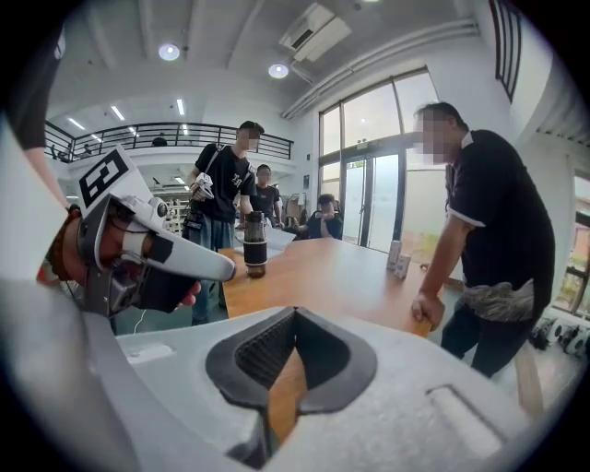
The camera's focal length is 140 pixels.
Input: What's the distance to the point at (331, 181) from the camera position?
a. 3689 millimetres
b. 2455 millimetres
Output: a
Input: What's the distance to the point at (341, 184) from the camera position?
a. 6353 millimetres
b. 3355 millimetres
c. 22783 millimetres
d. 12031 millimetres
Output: b
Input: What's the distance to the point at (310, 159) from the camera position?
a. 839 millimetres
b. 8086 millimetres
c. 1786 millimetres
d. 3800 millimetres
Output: d
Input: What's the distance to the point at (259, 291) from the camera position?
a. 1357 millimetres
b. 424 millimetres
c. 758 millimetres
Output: b
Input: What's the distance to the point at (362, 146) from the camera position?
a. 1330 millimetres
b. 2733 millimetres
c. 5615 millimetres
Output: b
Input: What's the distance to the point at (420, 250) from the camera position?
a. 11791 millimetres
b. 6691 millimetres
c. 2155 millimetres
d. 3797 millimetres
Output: c
